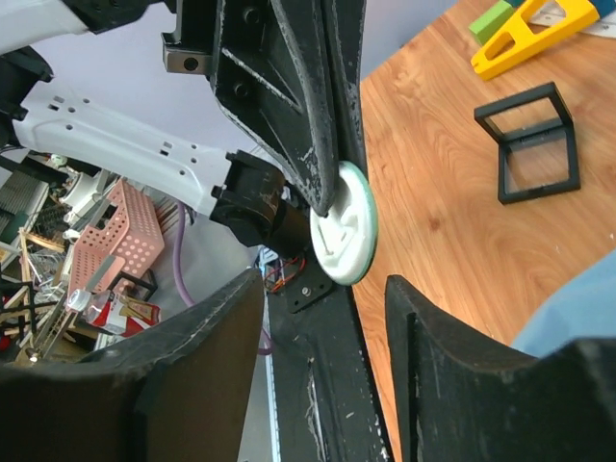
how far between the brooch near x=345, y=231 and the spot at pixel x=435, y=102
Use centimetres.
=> About 44.7cm.
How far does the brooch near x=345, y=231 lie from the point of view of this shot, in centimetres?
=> Around 13.5cm.
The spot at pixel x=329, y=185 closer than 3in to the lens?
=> nope
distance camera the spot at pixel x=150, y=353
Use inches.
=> Roughly 3.0in from the viewpoint.
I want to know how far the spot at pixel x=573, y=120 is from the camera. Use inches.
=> Looks like 14.6in.
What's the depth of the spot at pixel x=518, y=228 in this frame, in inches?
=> It's 14.2in away.
